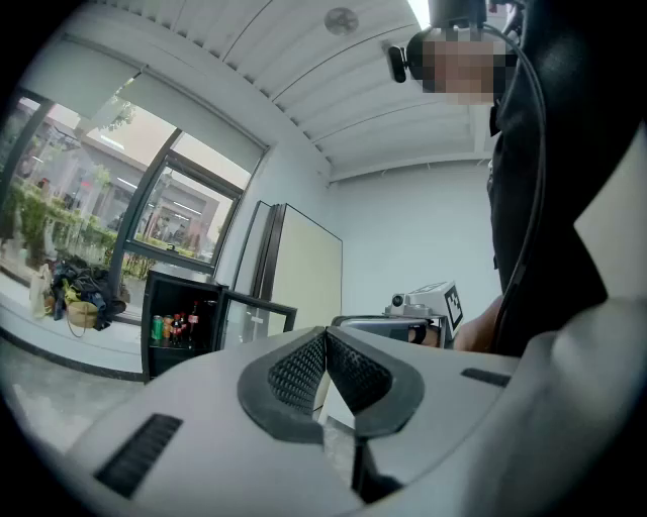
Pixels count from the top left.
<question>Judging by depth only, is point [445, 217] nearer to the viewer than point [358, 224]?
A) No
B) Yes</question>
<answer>B) Yes</answer>
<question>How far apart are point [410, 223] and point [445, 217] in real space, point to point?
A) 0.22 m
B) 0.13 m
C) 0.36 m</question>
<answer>C) 0.36 m</answer>
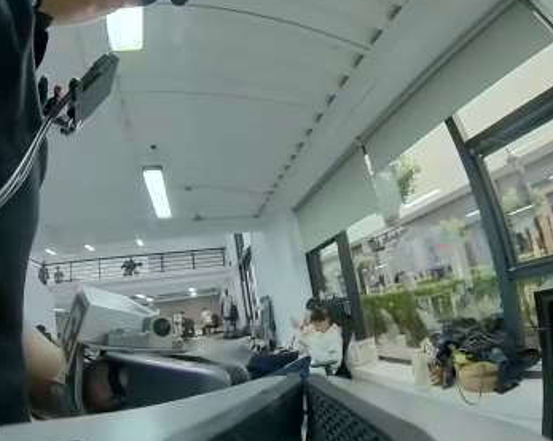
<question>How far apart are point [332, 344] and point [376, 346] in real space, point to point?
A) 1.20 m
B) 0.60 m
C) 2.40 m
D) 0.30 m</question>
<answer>B) 0.60 m</answer>
